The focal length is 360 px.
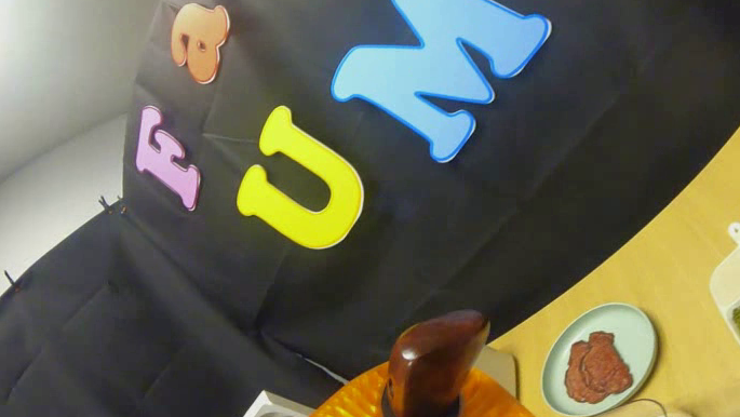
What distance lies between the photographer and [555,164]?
1.792 ft

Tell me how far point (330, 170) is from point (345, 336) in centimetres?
51.6

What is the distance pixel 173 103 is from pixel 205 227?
0.414 metres

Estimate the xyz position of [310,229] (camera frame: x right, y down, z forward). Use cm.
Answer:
(-14.1, 5.6, 80.6)

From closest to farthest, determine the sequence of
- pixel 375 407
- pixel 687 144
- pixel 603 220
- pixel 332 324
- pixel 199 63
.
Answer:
pixel 375 407, pixel 687 144, pixel 603 220, pixel 199 63, pixel 332 324

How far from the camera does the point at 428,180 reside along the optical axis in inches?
26.01

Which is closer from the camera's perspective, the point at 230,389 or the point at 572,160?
the point at 572,160

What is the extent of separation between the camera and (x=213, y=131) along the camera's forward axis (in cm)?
80.0

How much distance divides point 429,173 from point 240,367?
0.928 m

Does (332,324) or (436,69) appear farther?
(332,324)

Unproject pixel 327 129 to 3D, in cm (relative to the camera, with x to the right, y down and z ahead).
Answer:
(-8.9, -18.4, 68.8)

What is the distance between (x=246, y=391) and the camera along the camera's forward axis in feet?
3.234

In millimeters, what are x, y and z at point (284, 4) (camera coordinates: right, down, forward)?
(-197, -485, 598)

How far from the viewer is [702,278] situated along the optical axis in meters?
0.288

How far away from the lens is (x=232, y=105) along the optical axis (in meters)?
0.750

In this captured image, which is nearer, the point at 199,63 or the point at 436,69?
the point at 436,69

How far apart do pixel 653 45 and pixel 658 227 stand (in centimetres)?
35.5

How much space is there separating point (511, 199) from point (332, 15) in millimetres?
536

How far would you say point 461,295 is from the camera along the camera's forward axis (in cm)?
74.3

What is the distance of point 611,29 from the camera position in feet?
1.257

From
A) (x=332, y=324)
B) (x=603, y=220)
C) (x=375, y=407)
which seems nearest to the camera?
(x=375, y=407)

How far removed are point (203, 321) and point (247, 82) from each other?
825mm

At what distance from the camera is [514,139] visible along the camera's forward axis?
56.1cm
